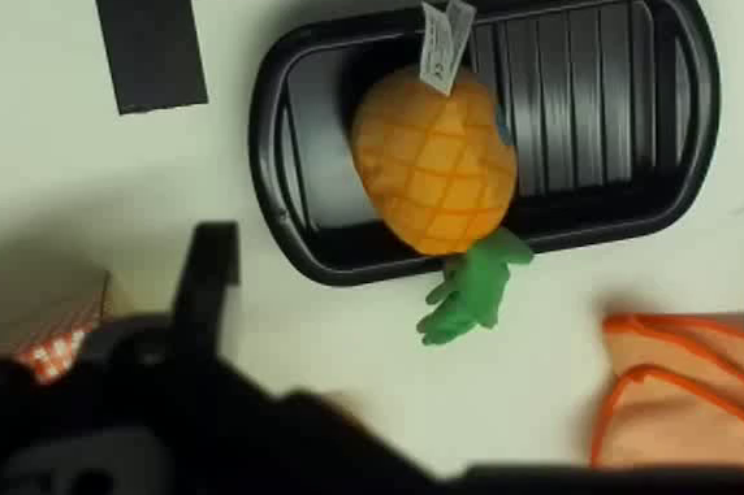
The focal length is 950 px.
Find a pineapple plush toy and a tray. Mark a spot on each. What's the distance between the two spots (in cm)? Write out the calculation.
Pineapple plush toy: at (431, 152), depth: about 46.6 cm
Tray: at (592, 52), depth: about 53.4 cm
Offset across the image: about 11.4 cm
Depth offset = 53.4 - 46.6 = 6.8 cm
Total distance = sqrt(offset across the image^2 + depth offset^2) = sqrt(11.4^2 + 6.8^2) = 13.3 cm
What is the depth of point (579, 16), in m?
0.528
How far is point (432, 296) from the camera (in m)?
0.535
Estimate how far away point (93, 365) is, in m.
0.117
